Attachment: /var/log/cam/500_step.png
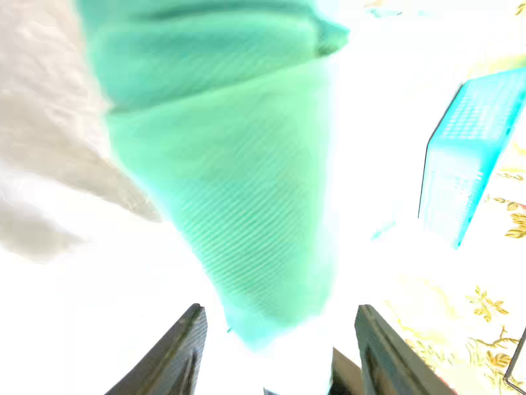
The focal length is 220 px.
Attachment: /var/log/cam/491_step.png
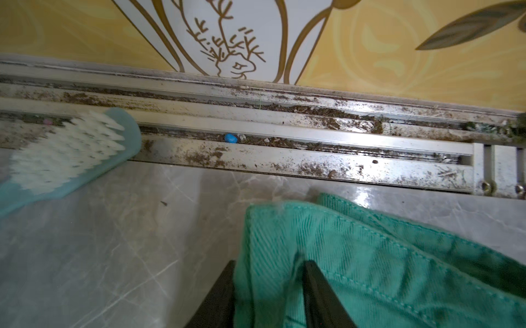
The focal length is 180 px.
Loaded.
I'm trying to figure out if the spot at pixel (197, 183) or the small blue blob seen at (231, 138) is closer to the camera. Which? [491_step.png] spot at pixel (197, 183)
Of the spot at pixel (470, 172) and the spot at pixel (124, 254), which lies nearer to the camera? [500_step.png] spot at pixel (124, 254)
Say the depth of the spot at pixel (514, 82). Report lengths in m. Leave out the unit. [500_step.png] 0.361
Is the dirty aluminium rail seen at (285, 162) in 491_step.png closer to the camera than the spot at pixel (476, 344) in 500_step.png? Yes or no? yes
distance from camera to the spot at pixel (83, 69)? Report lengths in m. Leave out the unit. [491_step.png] 0.165
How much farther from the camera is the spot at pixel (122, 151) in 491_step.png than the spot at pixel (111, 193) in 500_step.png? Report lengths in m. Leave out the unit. 0.037
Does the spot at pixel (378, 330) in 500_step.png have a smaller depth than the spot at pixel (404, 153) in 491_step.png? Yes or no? yes
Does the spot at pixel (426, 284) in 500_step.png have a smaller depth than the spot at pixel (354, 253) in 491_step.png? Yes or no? no
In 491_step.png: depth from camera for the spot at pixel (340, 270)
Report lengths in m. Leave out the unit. 0.108
